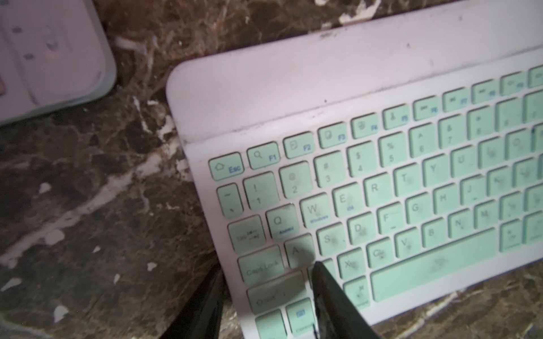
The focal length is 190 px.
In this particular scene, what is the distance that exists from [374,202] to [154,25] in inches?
4.72

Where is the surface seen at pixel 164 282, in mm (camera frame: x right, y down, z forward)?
(-50, 54, 93)

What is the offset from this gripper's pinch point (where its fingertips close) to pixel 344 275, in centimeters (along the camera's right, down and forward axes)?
(3.9, 0.2, 0.1)

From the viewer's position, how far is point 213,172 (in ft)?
0.266

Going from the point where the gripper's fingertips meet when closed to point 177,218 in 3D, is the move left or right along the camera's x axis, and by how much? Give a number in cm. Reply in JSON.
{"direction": "left", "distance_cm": 4.2}

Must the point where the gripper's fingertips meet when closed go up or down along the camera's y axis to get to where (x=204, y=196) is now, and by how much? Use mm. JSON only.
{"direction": "up", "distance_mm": 38}

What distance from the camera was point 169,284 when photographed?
0.307 feet

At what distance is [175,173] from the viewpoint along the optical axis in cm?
8.5

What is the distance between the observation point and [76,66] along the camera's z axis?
72 millimetres

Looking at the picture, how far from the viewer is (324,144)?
86 mm

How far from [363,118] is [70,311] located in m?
0.160

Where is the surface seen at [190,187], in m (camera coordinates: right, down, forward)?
(-0.035, 0.010, 0.087)

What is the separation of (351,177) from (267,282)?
6.1 centimetres

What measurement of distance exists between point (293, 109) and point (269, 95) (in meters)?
0.012

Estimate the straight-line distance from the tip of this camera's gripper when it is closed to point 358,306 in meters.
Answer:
0.051

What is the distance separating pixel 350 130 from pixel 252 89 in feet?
0.155

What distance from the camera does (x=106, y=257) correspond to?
3.43 inches

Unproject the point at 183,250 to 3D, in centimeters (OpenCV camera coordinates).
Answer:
(-4.0, 3.9, 9.2)

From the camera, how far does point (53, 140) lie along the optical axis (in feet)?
0.249

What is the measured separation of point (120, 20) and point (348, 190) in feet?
0.377

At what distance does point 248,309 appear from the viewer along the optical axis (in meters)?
0.092

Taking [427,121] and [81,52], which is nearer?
[81,52]

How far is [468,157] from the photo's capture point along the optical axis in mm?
99
